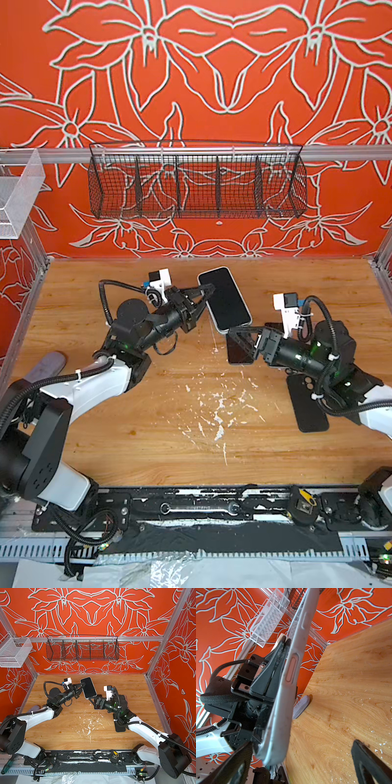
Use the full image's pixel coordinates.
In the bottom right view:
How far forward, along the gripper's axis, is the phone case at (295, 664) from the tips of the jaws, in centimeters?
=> 0.7
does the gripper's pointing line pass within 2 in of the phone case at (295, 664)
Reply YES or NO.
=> NO
